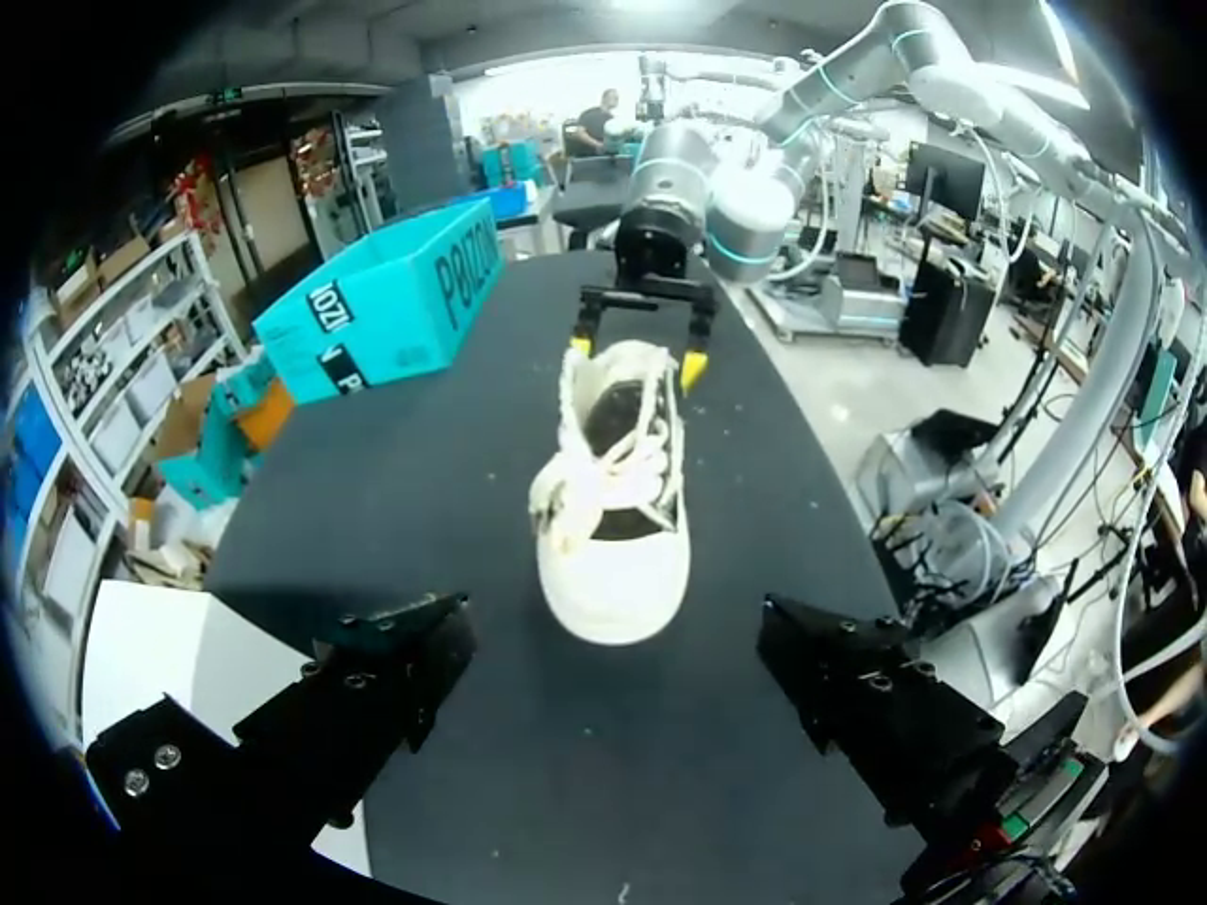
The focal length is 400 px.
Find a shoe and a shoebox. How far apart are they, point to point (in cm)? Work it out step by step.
Shoe: at (606, 500), depth: about 22.3 cm
Shoebox: at (387, 312), depth: about 38.4 cm
Offset in the image plane: about 33.3 cm
Depth offset = 38.4 - 22.3 = 16.1 cm
Straight-line distance = sqrt(offset in the image plane^2 + depth offset^2) = sqrt(33.3^2 + 16.1^2) = 37.0 cm
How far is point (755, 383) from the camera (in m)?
0.395
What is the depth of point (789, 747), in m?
0.173
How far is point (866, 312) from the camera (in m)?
1.663
